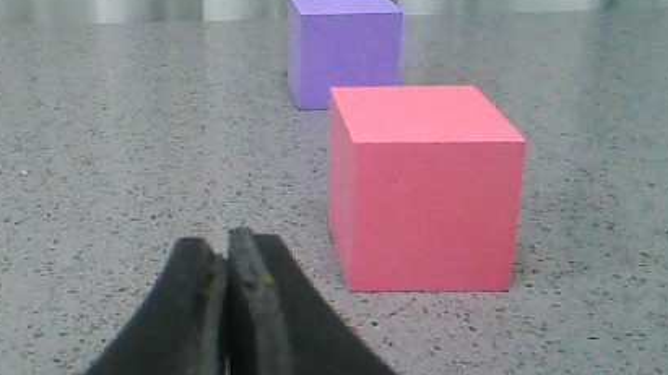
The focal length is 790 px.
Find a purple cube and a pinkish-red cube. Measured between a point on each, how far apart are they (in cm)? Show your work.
Purple cube: at (343, 34), depth ≈ 46.6 cm
Pinkish-red cube: at (426, 159), depth ≈ 27.7 cm
Difference in the image plane ≈ 6.1 cm
Depth difference = 46.6 - 27.7 = 18.9 cm
Straight-line distance = √(difference in the image plane² + depth difference²) = √(6.1² + 18.9²) = 19.9 cm
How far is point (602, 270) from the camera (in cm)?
30.8
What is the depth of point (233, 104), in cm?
49.3
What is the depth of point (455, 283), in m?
0.295
